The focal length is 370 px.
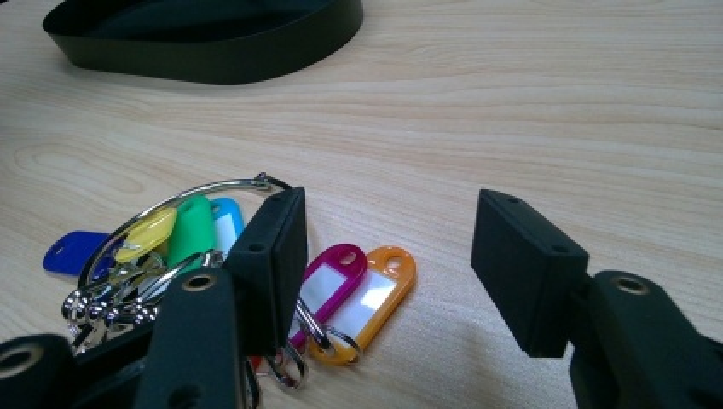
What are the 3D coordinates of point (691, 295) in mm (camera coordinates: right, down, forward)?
(103, 28, 114)

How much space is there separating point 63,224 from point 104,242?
2.11 inches

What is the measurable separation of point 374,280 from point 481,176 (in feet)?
0.223

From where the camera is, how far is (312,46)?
23.9cm

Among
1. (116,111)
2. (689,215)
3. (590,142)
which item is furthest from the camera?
(116,111)

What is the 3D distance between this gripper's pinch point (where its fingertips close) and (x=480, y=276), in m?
0.029

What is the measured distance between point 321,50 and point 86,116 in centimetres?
16.8

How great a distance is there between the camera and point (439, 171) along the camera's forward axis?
0.165 m

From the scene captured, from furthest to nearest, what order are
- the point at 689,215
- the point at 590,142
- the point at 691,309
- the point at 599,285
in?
the point at 590,142
the point at 689,215
the point at 691,309
the point at 599,285

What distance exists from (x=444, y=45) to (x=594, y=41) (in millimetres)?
85

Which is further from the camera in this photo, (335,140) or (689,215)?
(335,140)

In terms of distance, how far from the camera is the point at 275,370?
0.116 metres

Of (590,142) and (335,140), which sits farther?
(335,140)

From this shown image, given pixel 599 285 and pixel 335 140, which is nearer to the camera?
pixel 599 285

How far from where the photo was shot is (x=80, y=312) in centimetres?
12.2

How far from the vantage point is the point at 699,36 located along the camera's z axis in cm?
19.9

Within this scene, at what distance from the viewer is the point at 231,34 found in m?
0.298

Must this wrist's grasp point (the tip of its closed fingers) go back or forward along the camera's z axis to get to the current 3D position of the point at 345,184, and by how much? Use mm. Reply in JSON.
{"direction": "forward", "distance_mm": 57}

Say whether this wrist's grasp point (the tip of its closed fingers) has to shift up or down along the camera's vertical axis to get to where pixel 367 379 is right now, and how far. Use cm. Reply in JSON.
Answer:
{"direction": "down", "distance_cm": 4.5}

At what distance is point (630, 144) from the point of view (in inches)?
6.20

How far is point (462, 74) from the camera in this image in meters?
0.211

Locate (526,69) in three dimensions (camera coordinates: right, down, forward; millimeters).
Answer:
(92, -76, 205)

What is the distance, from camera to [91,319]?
0.121 metres

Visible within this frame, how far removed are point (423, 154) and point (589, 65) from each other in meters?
0.109

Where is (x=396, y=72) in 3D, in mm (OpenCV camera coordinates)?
(22, -81, 224)

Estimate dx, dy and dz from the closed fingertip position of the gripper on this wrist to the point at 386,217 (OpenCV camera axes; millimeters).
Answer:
(2, -3, 40)
